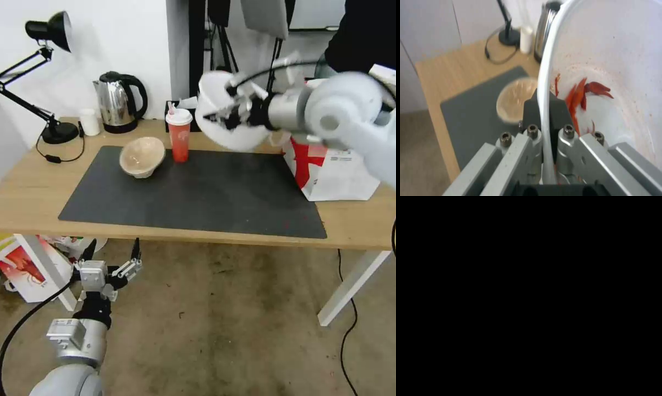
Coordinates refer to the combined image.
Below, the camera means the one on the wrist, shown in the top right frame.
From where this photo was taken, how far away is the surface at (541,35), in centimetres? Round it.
Roughly 68 cm.
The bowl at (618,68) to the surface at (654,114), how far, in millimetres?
69 mm or so.
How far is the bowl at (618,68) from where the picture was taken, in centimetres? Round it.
About 20 cm from the camera.
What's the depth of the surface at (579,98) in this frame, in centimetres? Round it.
Maybe 20 cm.
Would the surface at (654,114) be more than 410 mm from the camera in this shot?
No
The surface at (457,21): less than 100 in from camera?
Yes
